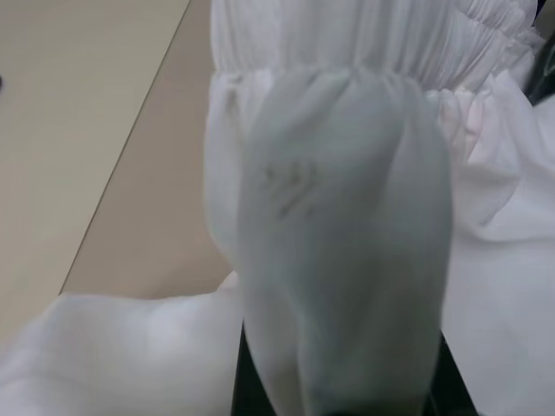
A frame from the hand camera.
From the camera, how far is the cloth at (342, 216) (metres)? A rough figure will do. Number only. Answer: 0.07
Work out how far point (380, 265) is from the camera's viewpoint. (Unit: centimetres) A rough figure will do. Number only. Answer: 7
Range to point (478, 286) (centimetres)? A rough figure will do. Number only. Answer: 17
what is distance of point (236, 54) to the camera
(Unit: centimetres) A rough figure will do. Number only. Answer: 10
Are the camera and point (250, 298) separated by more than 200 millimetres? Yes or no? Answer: No
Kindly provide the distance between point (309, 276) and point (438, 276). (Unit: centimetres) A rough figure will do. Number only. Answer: 3
